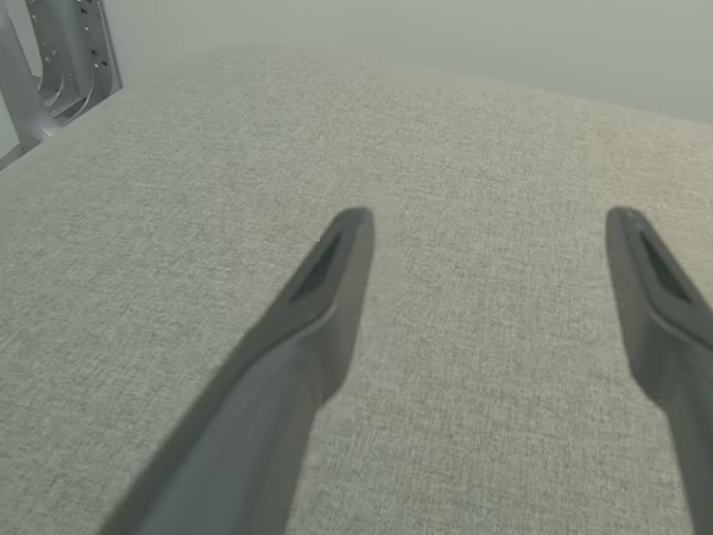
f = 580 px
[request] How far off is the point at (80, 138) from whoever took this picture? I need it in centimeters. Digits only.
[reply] 36.8
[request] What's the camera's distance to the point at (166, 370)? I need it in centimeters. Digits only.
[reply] 23.7
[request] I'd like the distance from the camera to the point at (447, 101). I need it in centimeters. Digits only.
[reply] 38.9
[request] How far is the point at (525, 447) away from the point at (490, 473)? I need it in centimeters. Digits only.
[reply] 1.6
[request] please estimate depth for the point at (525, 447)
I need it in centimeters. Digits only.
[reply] 20.7
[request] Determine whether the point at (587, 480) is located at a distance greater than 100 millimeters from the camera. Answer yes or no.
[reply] yes
